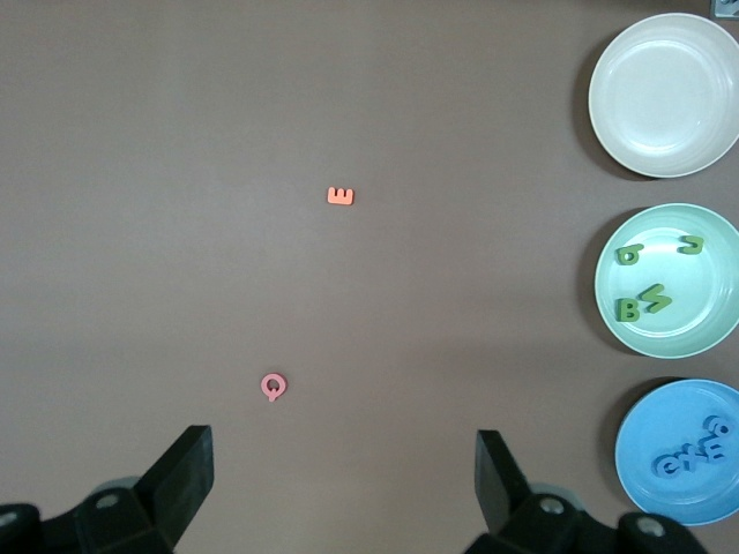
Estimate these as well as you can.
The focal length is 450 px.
Along the viewing direction, how far away is point <218, 226>? Answer: approximately 59.6 cm
Depth of point <698, 248> from the viewer? Answer: approximately 57.2 cm
Depth to point <189, 46>, please. Answer: approximately 57.9 cm
Measure point <574, 246> to point <476, 260>, straight line. Answer: approximately 13.0 cm
What is the depth value of point <574, 246>? Answer: approximately 58.7 cm
